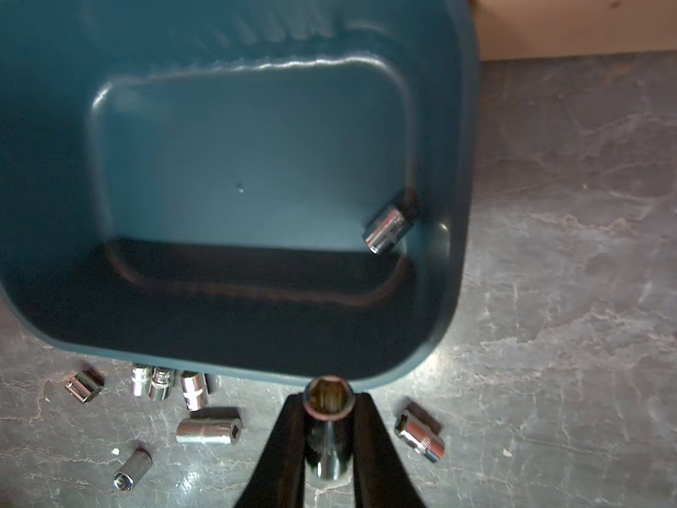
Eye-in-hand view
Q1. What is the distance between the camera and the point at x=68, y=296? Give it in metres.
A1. 0.174 m

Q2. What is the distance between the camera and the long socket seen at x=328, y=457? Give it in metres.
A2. 0.081 m

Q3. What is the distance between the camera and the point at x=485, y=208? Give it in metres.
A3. 0.166 m

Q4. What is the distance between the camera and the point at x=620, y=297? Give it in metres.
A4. 0.165 m

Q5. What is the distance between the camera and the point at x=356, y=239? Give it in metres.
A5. 0.177 m

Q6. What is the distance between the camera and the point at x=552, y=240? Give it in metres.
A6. 0.164 m

